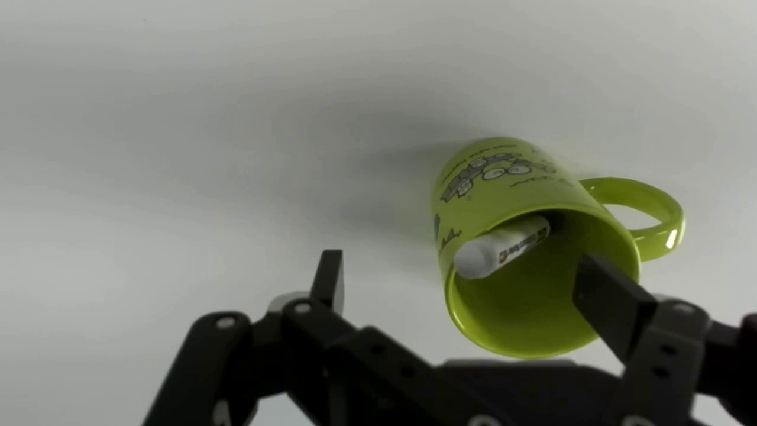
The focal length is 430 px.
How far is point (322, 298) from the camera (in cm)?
12.4
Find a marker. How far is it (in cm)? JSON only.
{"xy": [503, 246], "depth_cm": 17.6}
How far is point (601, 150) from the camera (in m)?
0.262
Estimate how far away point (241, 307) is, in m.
0.325
